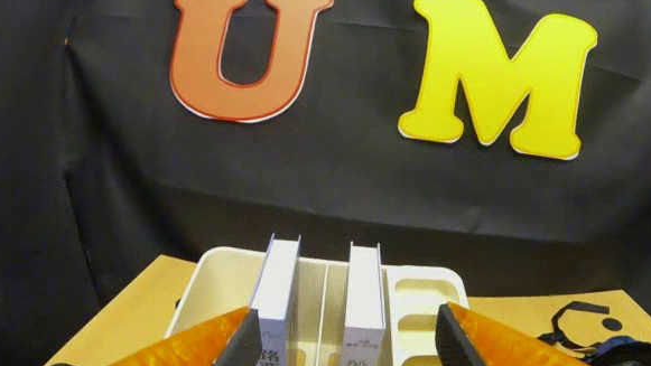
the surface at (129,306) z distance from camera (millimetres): 507
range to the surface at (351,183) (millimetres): 599
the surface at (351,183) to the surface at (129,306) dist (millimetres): 458
